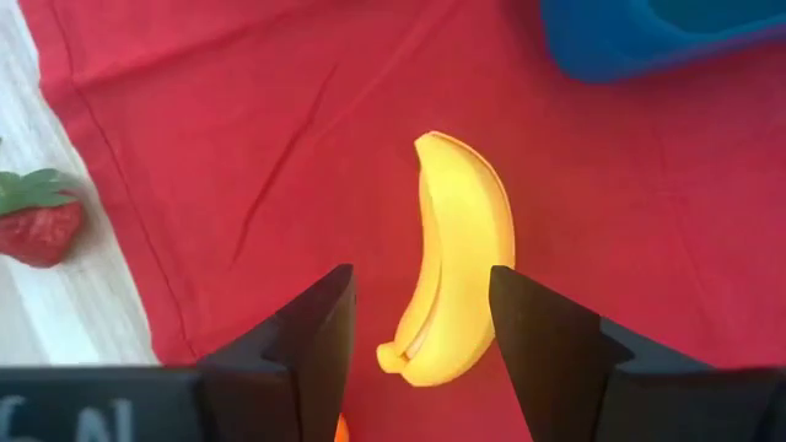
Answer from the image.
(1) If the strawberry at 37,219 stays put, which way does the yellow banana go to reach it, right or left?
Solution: left
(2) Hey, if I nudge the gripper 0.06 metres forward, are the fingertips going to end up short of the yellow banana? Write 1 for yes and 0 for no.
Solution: 0
